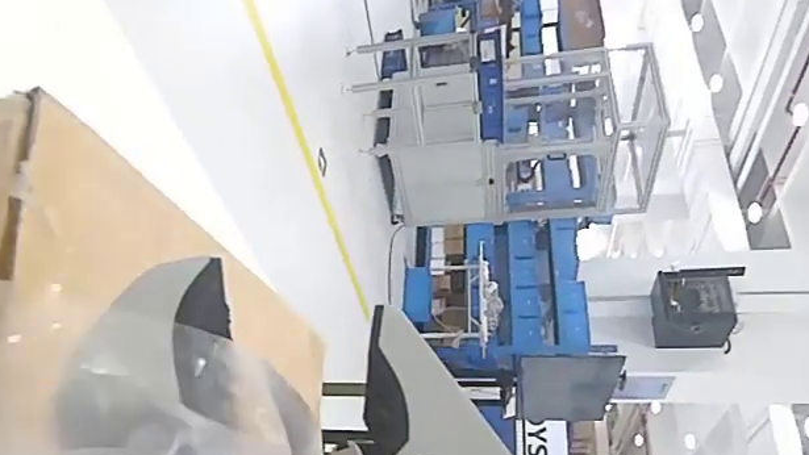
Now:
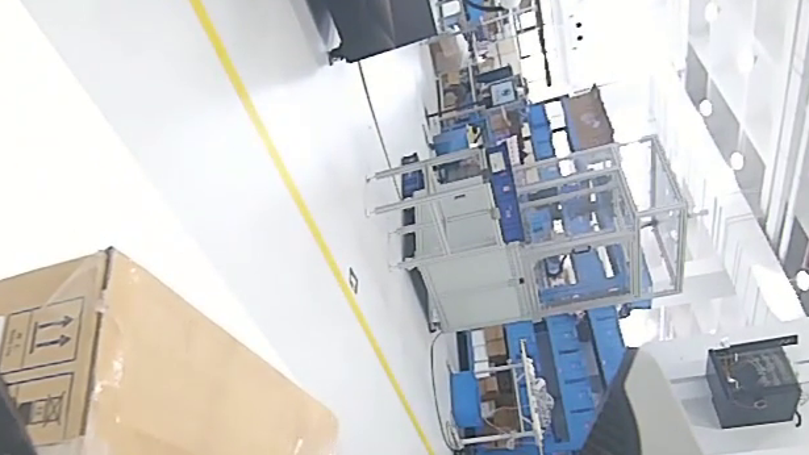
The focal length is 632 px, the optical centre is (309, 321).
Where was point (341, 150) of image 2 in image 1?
[323, 16]
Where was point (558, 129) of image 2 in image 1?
[549, 24]
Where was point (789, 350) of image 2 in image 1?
[734, 281]
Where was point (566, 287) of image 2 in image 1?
[532, 193]
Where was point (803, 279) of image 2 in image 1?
[754, 211]
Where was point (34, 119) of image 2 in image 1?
out of view
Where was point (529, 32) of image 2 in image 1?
out of view
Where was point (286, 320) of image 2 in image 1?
[244, 198]
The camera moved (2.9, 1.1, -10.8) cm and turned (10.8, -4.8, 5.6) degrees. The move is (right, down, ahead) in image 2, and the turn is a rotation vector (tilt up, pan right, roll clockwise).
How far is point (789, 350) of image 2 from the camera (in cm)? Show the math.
Same point in image 1: (734, 281)
Lens distortion: too large to triangulate
Depth ≈ 458.9 cm
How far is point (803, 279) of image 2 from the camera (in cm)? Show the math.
Same point in image 1: (754, 211)
Lens distortion: too large to triangulate
Depth ≈ 545.0 cm
